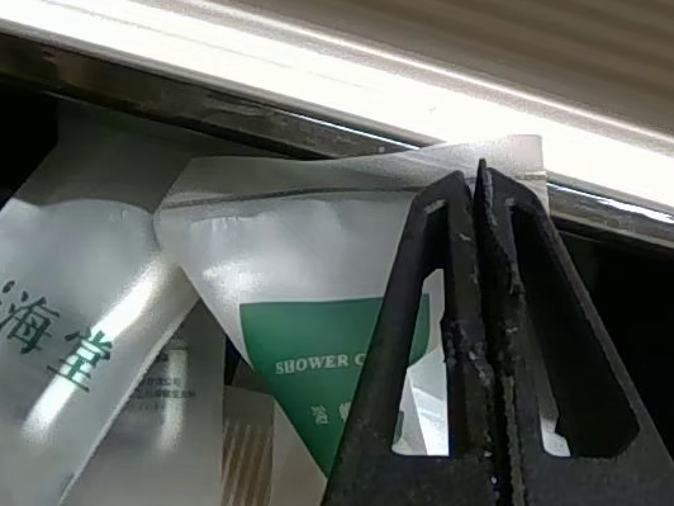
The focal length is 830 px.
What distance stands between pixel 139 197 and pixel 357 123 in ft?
0.142

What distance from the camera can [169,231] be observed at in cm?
13.9

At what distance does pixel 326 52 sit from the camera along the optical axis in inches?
5.26

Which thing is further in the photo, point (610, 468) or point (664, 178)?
point (664, 178)

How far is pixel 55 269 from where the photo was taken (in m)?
0.144

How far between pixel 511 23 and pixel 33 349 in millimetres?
97

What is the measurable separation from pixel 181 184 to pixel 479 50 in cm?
5.5

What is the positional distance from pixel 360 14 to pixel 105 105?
0.043 metres

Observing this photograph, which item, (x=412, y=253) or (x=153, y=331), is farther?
(x=153, y=331)

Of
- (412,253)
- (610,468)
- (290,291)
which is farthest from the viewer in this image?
(290,291)

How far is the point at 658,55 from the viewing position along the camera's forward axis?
14.1cm

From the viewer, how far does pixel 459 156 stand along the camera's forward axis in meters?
0.128

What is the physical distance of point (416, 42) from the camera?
0.446ft

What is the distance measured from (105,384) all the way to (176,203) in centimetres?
3.2

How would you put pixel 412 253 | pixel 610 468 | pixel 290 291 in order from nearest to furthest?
pixel 610 468 < pixel 412 253 < pixel 290 291

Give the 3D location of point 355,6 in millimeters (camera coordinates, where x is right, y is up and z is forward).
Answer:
(3, 41, 136)

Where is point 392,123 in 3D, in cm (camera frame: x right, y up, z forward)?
(0.9, 2.0, 12.9)

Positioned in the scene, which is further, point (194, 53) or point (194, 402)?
point (194, 402)

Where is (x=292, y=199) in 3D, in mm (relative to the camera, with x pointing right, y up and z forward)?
(-7, 9, 136)

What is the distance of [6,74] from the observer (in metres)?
0.131

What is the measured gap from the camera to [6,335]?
5.59 inches

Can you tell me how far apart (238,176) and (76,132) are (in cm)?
3.5

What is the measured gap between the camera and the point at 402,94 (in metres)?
0.132
